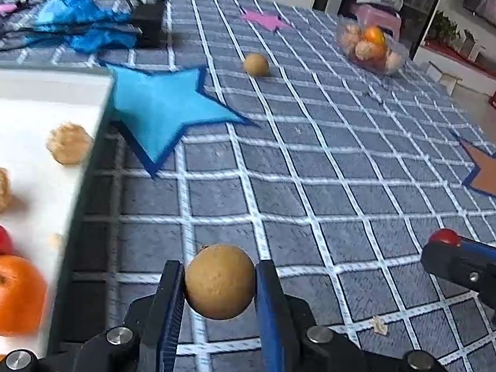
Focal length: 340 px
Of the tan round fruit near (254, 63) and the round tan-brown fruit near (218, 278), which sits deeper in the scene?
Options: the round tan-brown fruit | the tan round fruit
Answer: the tan round fruit
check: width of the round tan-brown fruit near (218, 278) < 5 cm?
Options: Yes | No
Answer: Yes
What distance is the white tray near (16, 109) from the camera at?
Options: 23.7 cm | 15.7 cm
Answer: 23.7 cm
